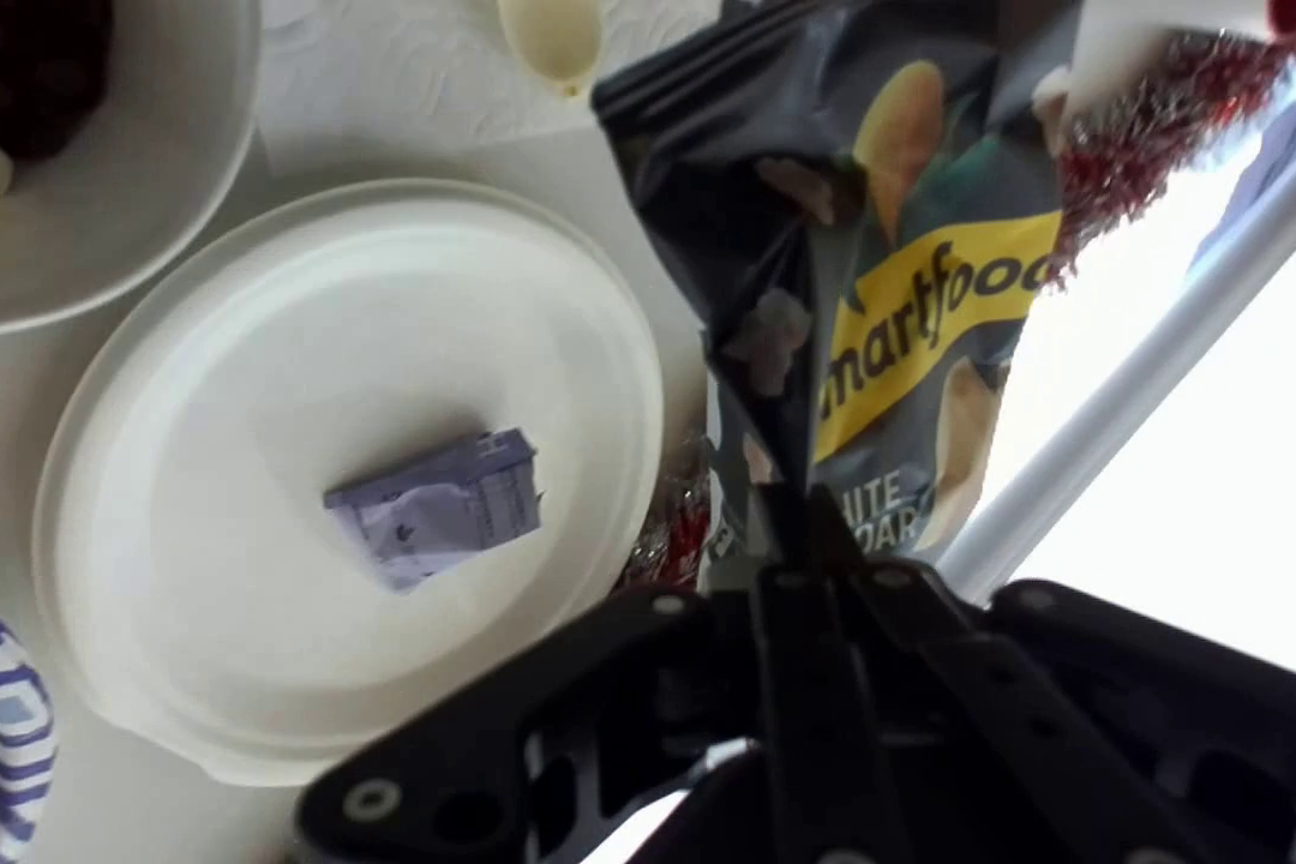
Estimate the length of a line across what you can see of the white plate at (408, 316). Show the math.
Physical size ≈ 21.3 cm
Edges: (55, 638), (627, 287)
Size in the image = sqrt((627 - 55)^2 + (638 - 287)^2) = 671 px
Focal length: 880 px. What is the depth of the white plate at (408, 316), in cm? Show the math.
Depth = focal length * physical size / size in the image = 880 * 21.3 / 671 = 27.9 cm
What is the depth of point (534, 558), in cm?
38.0
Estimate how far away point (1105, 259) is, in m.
0.559
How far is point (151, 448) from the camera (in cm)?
25.7
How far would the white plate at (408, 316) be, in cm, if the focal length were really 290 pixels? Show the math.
Depth = focal length * physical size / size in the image = 290 * 21.3 / 671 = 9.2 cm
